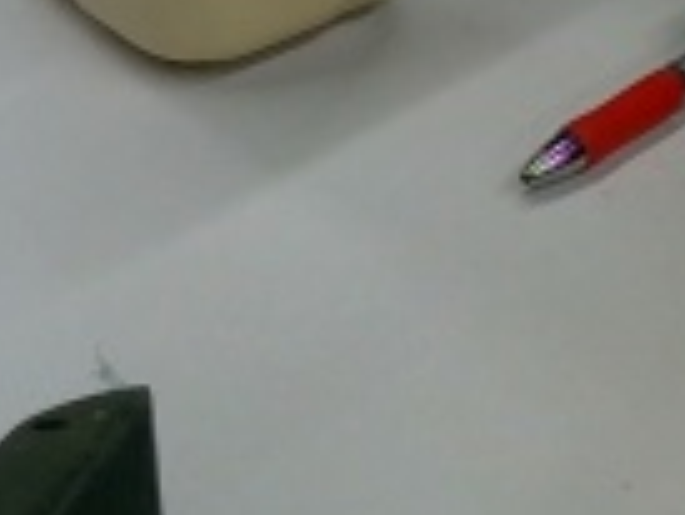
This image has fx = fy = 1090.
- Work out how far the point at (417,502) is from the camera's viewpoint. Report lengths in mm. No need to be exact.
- 184 millimetres
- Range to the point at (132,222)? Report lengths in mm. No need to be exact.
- 235 millimetres
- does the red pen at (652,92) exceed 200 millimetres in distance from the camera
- yes
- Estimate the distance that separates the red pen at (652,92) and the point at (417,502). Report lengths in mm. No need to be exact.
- 130 millimetres
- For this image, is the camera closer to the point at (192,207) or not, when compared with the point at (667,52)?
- yes
